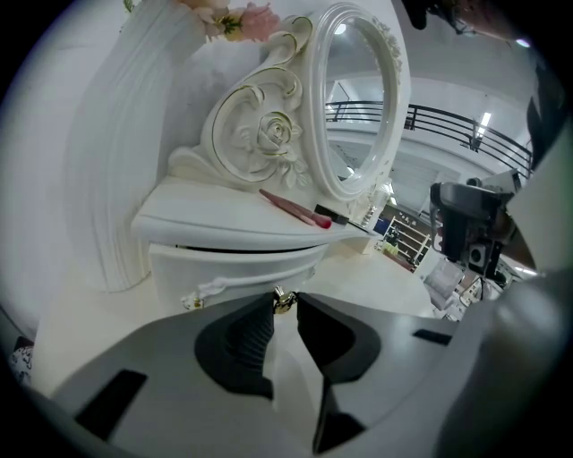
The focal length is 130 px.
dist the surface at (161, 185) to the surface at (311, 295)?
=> 159 mm.
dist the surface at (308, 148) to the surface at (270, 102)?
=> 103 mm.
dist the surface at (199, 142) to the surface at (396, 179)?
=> 4928 mm.
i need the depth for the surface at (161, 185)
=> 95 mm.
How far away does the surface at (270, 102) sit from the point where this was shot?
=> 153 mm.
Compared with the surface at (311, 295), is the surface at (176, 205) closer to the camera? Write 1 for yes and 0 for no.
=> 1
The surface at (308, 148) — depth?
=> 227 mm.
